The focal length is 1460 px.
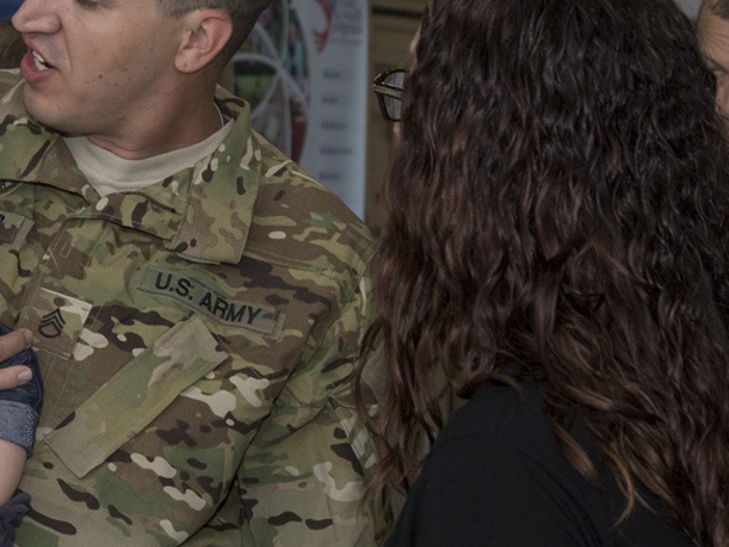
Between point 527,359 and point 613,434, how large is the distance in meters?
0.10

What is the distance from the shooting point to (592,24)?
4.41 feet

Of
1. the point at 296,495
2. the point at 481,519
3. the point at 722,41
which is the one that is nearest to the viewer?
the point at 481,519

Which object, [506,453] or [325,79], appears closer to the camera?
[506,453]

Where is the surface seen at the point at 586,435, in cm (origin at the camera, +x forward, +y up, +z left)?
(127, -14, -19)

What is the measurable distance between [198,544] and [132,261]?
382 mm

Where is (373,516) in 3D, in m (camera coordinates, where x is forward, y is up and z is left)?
(1.93, -0.32, -0.01)

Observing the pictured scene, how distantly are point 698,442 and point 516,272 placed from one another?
0.21m

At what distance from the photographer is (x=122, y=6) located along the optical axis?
1.92 meters

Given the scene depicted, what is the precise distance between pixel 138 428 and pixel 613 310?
0.75 m

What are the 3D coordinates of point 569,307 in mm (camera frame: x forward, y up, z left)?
(1318, -30, -181)

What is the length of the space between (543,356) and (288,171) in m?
0.85

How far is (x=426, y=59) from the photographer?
4.58ft

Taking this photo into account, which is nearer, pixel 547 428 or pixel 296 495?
pixel 547 428

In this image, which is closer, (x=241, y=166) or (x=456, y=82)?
(x=456, y=82)

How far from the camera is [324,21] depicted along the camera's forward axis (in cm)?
560

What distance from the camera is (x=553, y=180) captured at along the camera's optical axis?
1328 mm

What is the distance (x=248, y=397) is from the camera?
1864mm

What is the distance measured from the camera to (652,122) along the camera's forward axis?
135 centimetres

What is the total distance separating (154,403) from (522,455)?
73 centimetres

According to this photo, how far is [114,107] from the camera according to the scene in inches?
75.8

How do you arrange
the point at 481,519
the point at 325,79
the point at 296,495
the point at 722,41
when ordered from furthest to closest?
the point at 325,79 > the point at 722,41 > the point at 296,495 > the point at 481,519

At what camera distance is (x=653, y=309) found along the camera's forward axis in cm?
133
